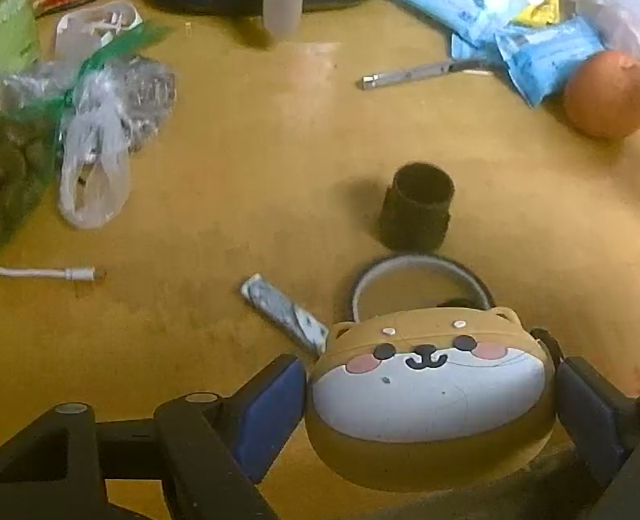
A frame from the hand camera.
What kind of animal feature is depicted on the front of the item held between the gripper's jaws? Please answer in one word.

Face

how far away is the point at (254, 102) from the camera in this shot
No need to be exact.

About 465 millimetres.

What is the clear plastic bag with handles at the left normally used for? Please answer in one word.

Carrying

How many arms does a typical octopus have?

Eight arms

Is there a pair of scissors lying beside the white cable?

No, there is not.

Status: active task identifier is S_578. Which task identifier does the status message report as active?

S_578

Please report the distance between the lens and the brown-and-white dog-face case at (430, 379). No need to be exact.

About 134 millimetres.

